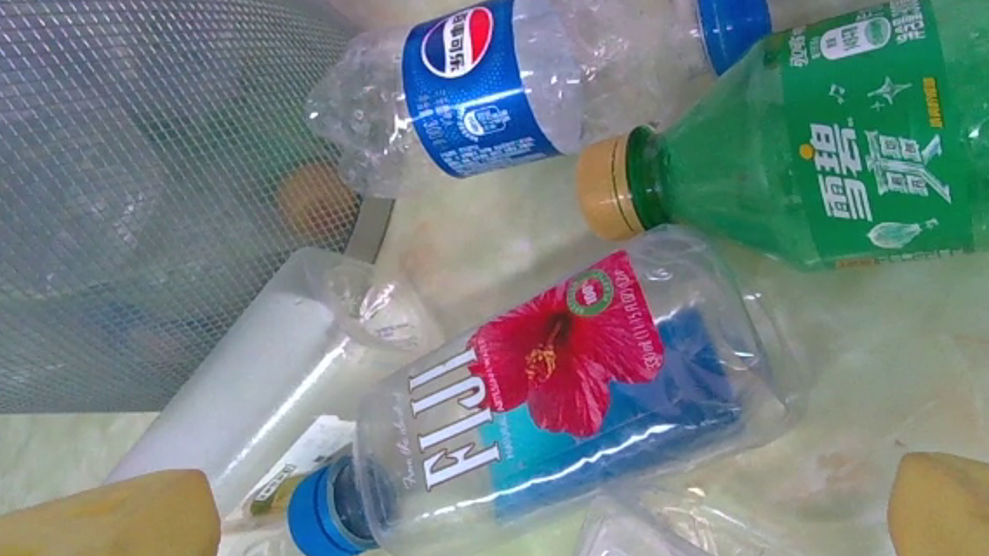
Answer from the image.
Swinging the camera right or left: which one points it more away from the green bottle at pixel (909, 127)?
Answer:
Left.
If a sonar at the camera pinged, whose echo would come back last, the blue-capped bottle at pixel (590, 52) or the green bottle at pixel (909, 127)?
Answer:
The blue-capped bottle.
Using pixel coordinates with the origin at the top-left corner, does the flower-labelled bottle at pixel (640, 369) have a larger x value than the green bottle at pixel (909, 127)?
Answer:
No.
Does the blue-capped bottle at pixel (590, 52) fail to be farther from the lens than the green bottle at pixel (909, 127)?
Answer:
No.
